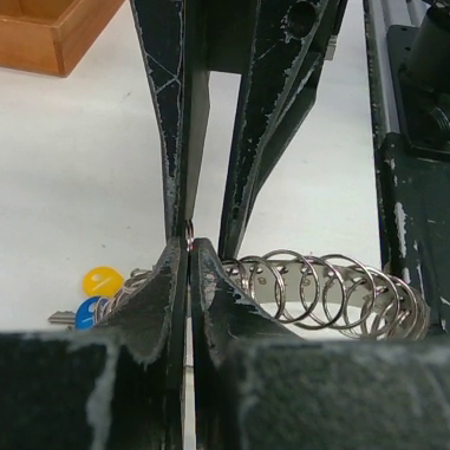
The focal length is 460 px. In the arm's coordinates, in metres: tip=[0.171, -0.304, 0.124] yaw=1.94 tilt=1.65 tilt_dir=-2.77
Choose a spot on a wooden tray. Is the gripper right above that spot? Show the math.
Wooden tray: at (60, 24)
Spot straight below the gripper: (191, 385)
Error right in the image ≈ -0.109 m
Error up in the image ≈ 0.270 m
Image right, in the arm's axes = (cos(yaw), sin(yaw)) = (cos(1.94), sin(1.94)) = (-0.361, 0.933)
Image up, in the arm's axes = (-sin(yaw), cos(yaw)) = (-0.933, -0.361)
Move = error right × image right + error up × image up = -0.109 × (-0.361, 0.933) + 0.270 × (-0.933, -0.361) = (-0.213, -0.199) m
New position = tip + move = (0.171, -0.304) + (-0.213, -0.199) = (-0.042, -0.503) m
Distance to move = √((-0.213)² + (-0.199)²) = 0.291 m
Lined up (within 0.02 m)? 0.291 ≥ 0.02, so no
